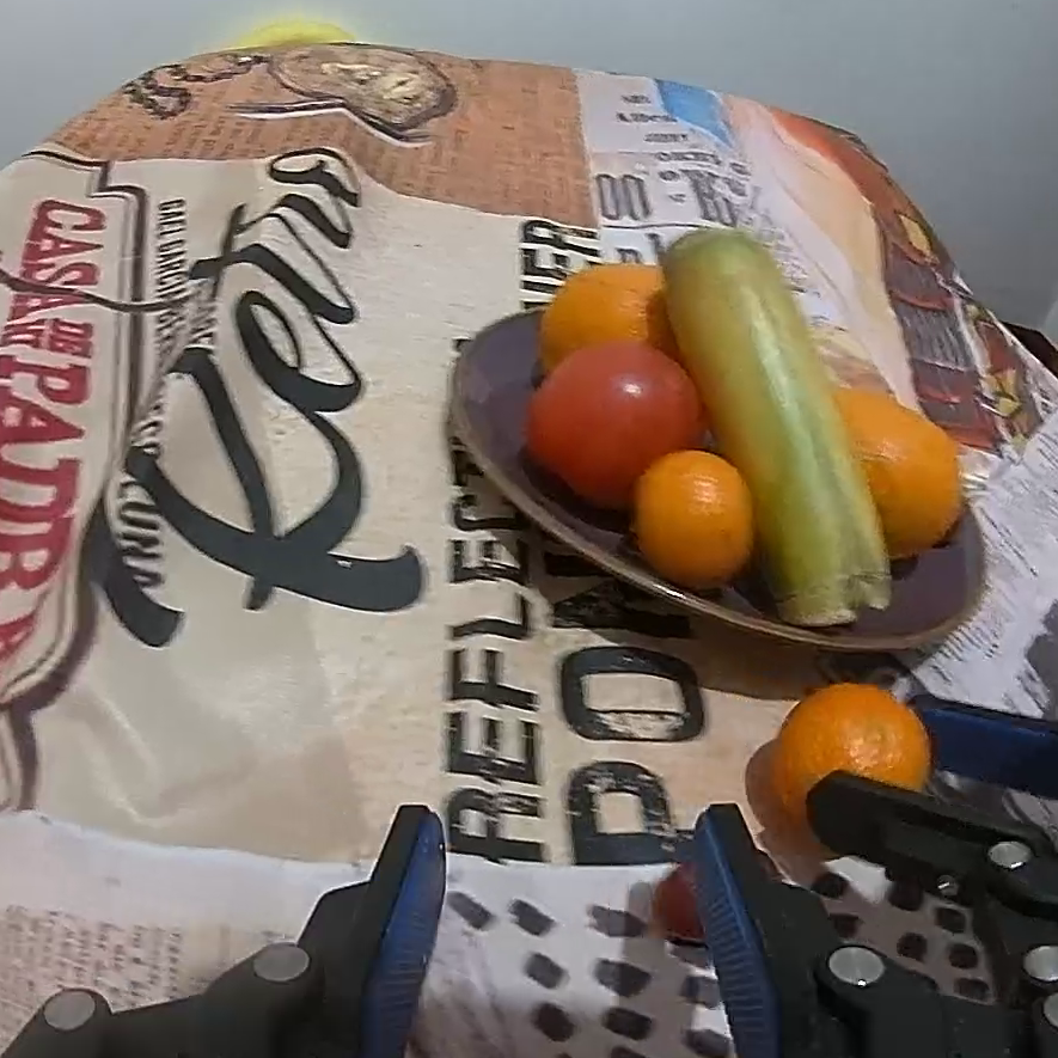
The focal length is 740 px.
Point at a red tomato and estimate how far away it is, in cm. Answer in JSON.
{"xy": [615, 409], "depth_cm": 18.0}
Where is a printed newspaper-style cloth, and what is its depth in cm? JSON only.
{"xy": [63, 625], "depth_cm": 14.7}
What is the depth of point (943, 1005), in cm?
6.8
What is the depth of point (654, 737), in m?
0.183
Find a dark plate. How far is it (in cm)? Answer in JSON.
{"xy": [495, 372], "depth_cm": 23.2}
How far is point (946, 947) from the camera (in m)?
0.158
